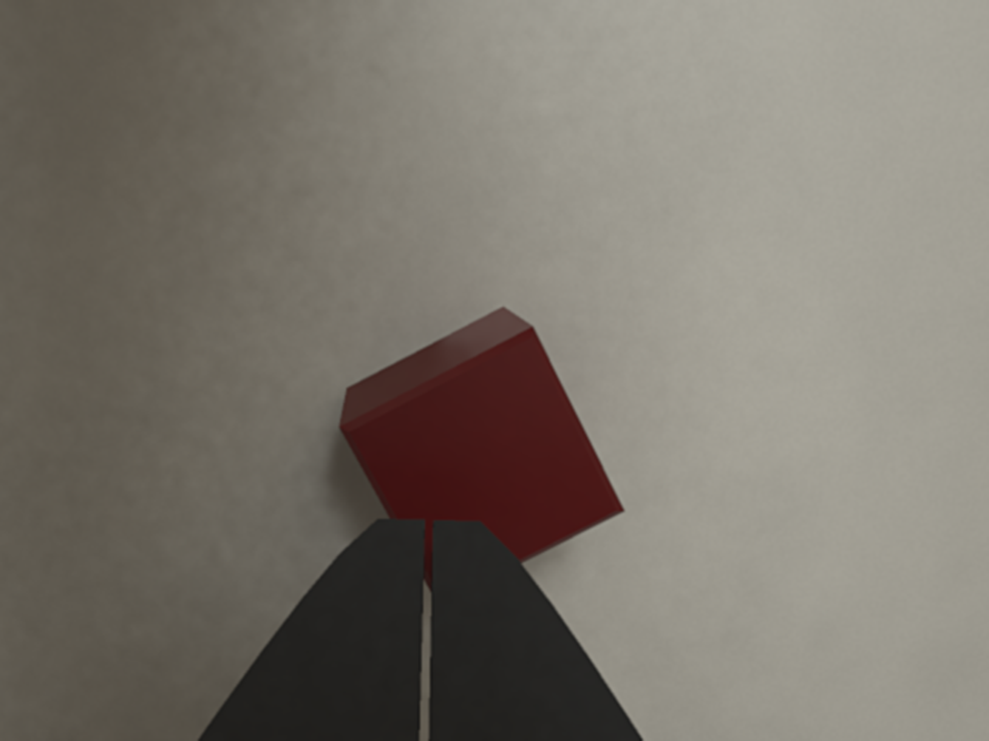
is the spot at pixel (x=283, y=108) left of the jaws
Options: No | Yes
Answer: Yes
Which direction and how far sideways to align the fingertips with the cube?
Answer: Right 0.7 centimetres
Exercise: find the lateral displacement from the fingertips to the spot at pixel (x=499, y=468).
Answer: Right 0.9 centimetres
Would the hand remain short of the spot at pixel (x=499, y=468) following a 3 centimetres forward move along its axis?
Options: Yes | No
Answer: No
